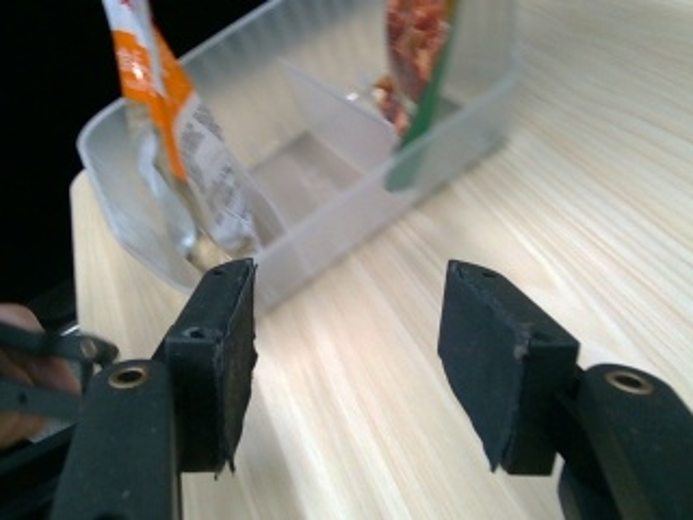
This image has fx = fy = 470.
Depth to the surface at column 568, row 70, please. 12.9 inches.
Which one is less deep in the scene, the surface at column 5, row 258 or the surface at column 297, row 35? The surface at column 297, row 35.
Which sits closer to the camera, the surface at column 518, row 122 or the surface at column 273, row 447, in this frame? The surface at column 273, row 447.
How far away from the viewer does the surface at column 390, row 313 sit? 10.0 inches.
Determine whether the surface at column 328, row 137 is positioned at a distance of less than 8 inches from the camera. No.
